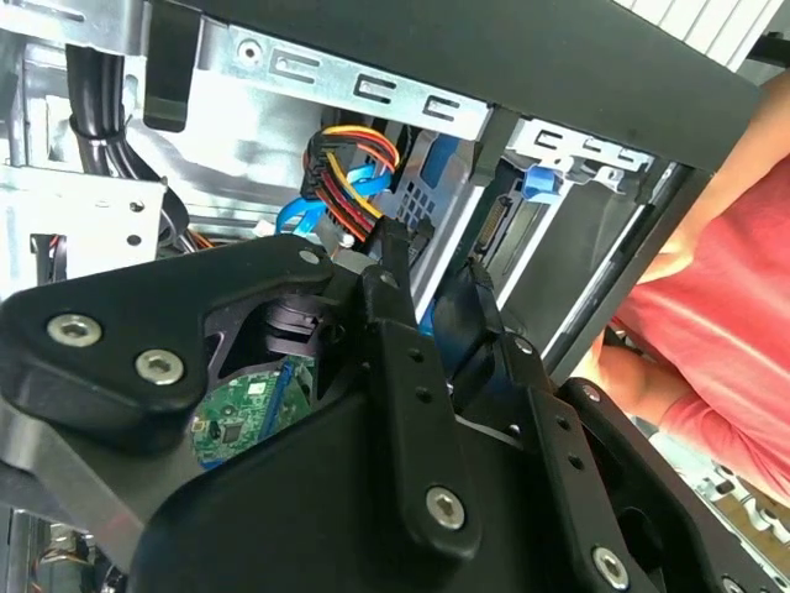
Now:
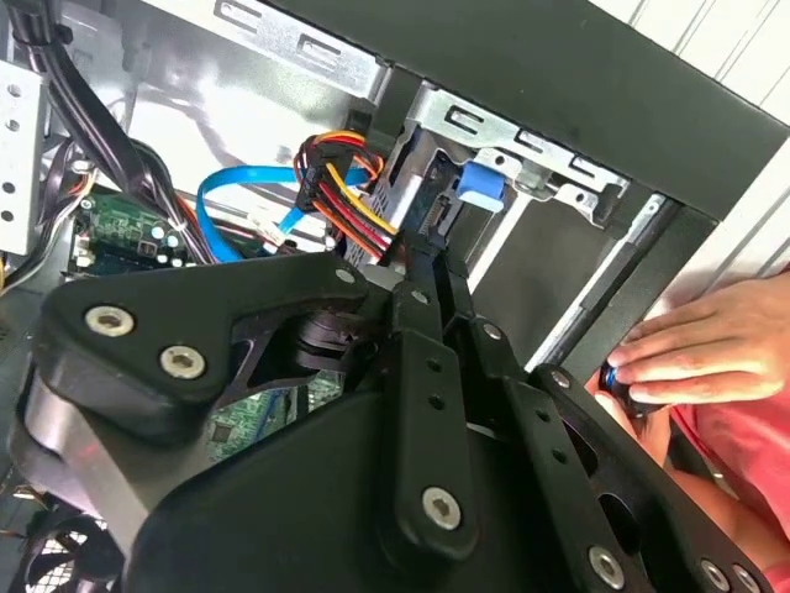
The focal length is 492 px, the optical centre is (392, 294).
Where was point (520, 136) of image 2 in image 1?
[586, 142]
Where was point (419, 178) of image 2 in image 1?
[482, 187]
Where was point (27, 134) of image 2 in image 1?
[148, 244]
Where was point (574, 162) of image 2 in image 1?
[621, 153]
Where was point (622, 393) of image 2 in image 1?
hidden
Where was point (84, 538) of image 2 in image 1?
hidden
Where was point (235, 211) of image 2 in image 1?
[212, 220]
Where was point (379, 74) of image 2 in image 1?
[486, 117]
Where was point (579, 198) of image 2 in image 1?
[610, 175]
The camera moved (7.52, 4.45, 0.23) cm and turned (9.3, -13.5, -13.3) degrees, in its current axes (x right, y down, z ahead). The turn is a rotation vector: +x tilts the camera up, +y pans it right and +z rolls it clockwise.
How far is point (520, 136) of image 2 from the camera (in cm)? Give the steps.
In image 1: (586, 142)
Lens distortion: small
Corrected for the turn = (586, 142) rotated by (-9.3, 13.5, 13.3) degrees = (752, 278)
Shift in x = 752 − 520 = 232 px
Pixels from centre = 752 − 392 = 360 px
Depth = (focal length × move right − pixels from centre × move ahead) / shift = (492 × 7.52 − 360 × 0.23) / 232 = (3699.84 − 82.8) / 232 = 3617.04 / 232 = 15.6 cm
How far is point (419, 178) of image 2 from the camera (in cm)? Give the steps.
In image 1: (482, 187)
Lens distortion: small
Corrected for the turn = (482, 187) rotated by (-9.3, 13.5, 13.3) degrees = (621, 302)
Shift in x = 621 − 419 = 202 px
Pixels from centre = 621 − 392 = 229 px
Depth = (focal length × move right − pixels from centre × move ahead) / shift = (492 × 7.52 − 229 × 0.23) / 202 = (3699.84 − 52.67) / 202 = 3647.17 / 202 = 18.1 cm
